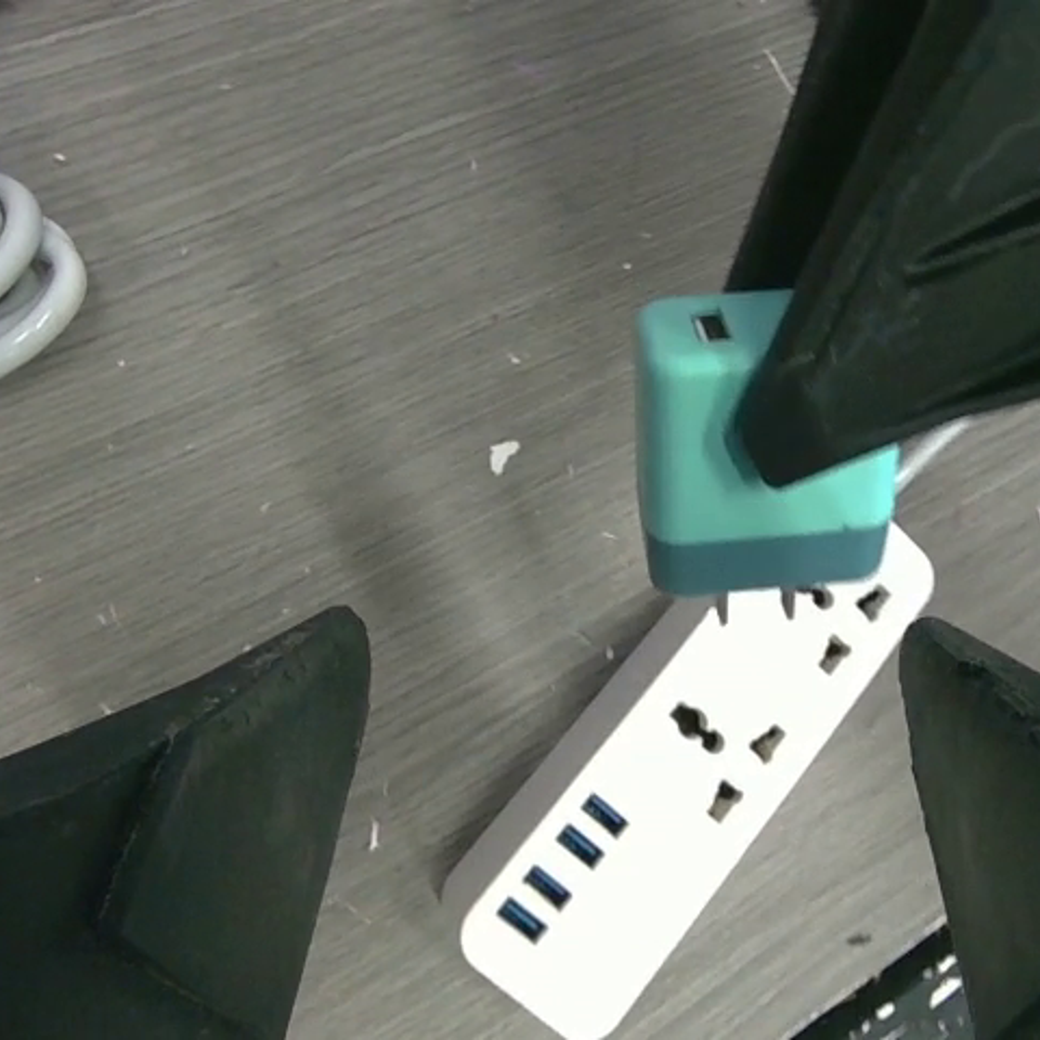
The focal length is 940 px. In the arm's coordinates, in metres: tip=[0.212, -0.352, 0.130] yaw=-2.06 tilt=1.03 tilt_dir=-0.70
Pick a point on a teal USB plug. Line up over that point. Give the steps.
Teal USB plug: pixel (739, 536)
Where the gripper would land: (499, 640)
Error right in the image ≈ 0.015 m
Error up in the image ≈ 0.017 m
Image right, in the arm's axes = (cos(yaw), sin(yaw)) = (cos(-2.06), sin(-2.06)) = (-0.470, -0.883)
Image up, in the arm's axes = (-sin(yaw), cos(yaw)) = (0.883, -0.470)
Move = error right × image right + error up × image up = 0.015 × (-0.470, -0.883) + 0.017 × (0.883, -0.470) = (0.008, -0.021) m
Target = tip + move = (0.212, -0.352) + (0.008, -0.021) = (0.220, -0.373) m
Distance to move = √(0.008² + (-0.021)²) = 0.022 m
Lined up already (within 0.02 m)? 0.022 ≥ 0.02, so no
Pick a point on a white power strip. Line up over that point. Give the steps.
White power strip: pixel (588, 878)
Where the gripper would land: (499, 640)
Error right in the image ≈ 0.018 m
Error up in the image ≈ -0.057 m
Image right, in the arm's axes = (cos(yaw), sin(yaw)) = (cos(-2.06), sin(-2.06)) = (-0.470, -0.883)
Image up, in the arm's axes = (-sin(yaw), cos(yaw)) = (0.883, -0.470)
Move = error right × image right + error up × image up = 0.018 × (-0.470, -0.883) + (-0.057) × (0.883, -0.470) = (-0.059, 0.011) m
Target = tip + move = (0.212, -0.352) + (-0.059, 0.011) = (0.153, -0.341) m
Distance to move = √((-0.059)² + 0.011²) = 0.060 m
Lined up already (within 0.02 m)? 0.060 ≥ 0.02, so no
